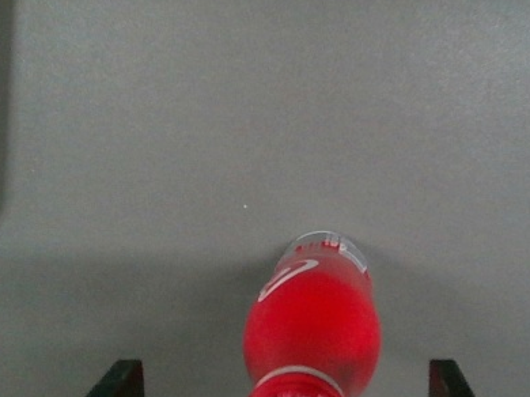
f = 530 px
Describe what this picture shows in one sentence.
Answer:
A red bottle with white markings is seen from above against a plain grey surface, with two dark gripper tips at the bottom edge.
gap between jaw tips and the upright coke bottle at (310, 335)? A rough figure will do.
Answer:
About 2 cm.
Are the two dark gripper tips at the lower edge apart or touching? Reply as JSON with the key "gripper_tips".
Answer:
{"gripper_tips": "apart"}
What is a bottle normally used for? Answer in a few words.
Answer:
Holding drinks or other liquids
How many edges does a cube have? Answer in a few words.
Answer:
Twelve edges
